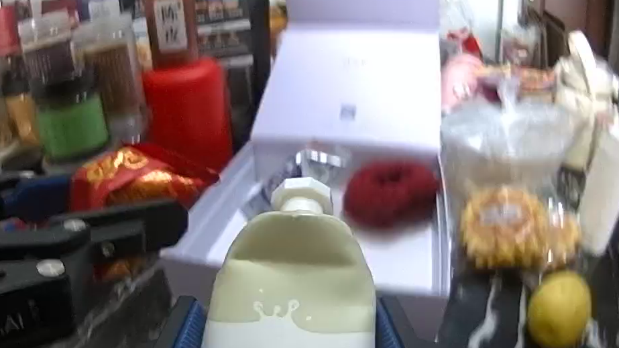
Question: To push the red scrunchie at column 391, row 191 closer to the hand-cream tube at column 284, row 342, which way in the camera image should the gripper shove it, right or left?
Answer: left

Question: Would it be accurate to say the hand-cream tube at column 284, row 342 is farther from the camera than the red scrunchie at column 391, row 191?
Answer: no

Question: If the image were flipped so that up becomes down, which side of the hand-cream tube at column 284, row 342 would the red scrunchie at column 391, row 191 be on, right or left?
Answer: right

